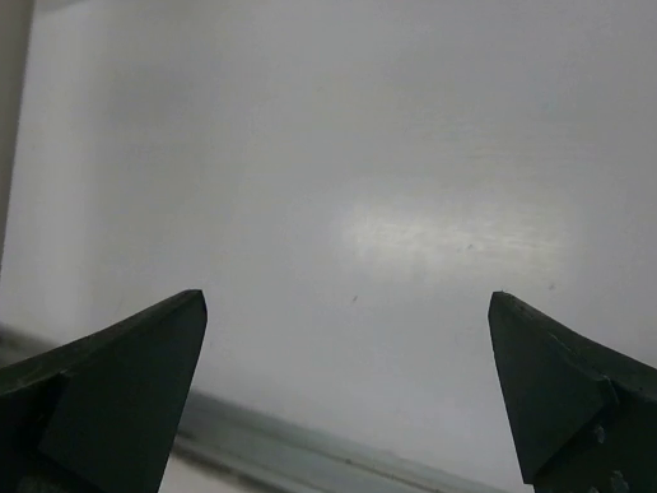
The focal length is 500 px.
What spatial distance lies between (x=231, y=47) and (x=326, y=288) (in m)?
0.250

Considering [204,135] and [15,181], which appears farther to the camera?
[15,181]

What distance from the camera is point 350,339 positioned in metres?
0.385

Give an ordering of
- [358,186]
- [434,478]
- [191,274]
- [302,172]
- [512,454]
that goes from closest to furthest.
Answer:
1. [512,454]
2. [434,478]
3. [358,186]
4. [302,172]
5. [191,274]

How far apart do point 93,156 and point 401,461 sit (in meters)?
0.471

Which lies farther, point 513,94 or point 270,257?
point 270,257

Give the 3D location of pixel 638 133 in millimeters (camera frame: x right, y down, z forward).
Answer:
(185, -68, 283)

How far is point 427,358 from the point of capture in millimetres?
350

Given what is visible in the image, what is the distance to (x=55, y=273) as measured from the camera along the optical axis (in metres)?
0.615

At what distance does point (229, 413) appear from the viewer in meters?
0.452

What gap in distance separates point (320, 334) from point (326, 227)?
0.085 metres

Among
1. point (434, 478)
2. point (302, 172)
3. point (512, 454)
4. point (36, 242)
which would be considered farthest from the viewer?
point (36, 242)

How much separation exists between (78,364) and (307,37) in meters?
0.389

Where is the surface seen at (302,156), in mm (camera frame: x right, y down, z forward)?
(-21, -76, 420)

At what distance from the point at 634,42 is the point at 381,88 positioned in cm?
17.3

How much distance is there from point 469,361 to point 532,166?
136 mm

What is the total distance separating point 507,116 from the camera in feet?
1.073

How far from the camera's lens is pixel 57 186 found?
2.043 ft

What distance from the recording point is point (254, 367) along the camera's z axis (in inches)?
17.19

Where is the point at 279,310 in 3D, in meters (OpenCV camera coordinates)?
(-0.041, 0.053, 0.424)

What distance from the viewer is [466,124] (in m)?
0.343

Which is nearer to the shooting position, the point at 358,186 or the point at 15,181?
the point at 358,186

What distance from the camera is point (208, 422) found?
467 mm
